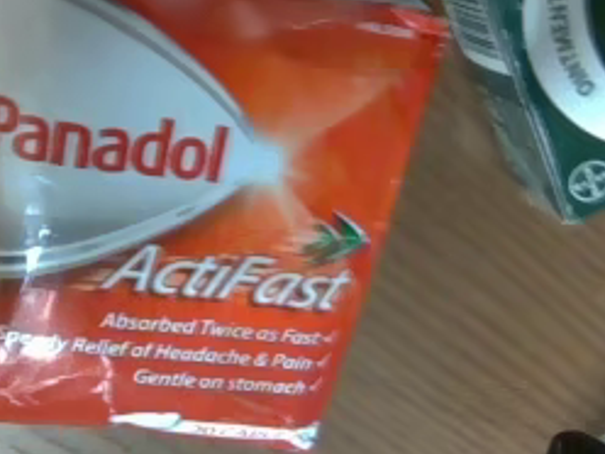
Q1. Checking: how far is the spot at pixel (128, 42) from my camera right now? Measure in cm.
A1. 10.9

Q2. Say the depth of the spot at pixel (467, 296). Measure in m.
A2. 0.185

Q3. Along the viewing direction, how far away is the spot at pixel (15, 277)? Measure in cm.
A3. 11.8

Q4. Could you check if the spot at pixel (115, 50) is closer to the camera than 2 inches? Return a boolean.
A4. False

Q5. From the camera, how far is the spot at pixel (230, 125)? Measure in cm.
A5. 11.9

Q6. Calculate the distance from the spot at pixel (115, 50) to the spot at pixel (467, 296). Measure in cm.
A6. 10.6

